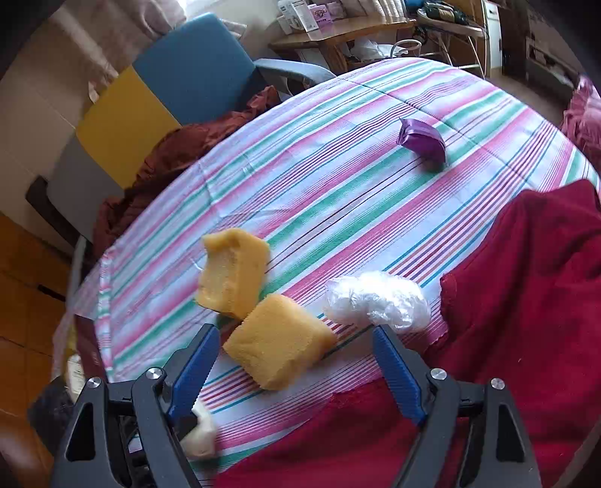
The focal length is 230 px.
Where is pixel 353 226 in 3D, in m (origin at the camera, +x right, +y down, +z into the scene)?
(0.056, -0.034, 0.214)

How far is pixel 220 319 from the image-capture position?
9.06 inches

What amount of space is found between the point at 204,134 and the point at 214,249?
1.437 ft

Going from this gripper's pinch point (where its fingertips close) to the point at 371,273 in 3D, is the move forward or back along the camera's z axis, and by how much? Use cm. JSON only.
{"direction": "forward", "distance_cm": 2.3}

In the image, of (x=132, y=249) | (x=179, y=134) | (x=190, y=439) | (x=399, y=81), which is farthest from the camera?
(x=179, y=134)

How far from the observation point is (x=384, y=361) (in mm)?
95

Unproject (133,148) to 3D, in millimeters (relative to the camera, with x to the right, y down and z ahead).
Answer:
(-657, -466, 685)

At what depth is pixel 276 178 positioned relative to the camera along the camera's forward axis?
0.939ft

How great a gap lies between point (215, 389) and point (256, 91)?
3.173ft

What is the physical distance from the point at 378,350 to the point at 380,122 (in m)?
0.30

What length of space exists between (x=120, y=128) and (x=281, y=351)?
1016mm

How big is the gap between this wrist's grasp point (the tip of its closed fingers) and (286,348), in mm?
32

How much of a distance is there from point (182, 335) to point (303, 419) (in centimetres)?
17.0

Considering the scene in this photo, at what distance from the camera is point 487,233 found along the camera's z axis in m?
0.14

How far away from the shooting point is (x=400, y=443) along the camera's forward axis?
109 millimetres

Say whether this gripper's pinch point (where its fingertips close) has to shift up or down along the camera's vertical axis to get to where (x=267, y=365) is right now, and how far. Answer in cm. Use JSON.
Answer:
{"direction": "down", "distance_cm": 3.6}

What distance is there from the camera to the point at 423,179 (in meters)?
0.20

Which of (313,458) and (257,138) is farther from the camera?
(257,138)

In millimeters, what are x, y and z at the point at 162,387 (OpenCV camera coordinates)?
(-48, 45, 65)

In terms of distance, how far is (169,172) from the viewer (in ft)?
1.45

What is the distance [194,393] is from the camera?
7.6cm

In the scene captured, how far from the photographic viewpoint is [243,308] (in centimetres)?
19.6

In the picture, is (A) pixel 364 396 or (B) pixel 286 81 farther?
(B) pixel 286 81

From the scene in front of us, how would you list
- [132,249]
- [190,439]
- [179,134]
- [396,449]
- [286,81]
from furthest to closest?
[286,81], [179,134], [132,249], [190,439], [396,449]

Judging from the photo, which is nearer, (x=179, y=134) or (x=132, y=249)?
(x=132, y=249)

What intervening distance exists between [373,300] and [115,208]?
0.72 m

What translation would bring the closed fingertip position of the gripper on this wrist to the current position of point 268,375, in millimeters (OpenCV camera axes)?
(-20, 43, 19)
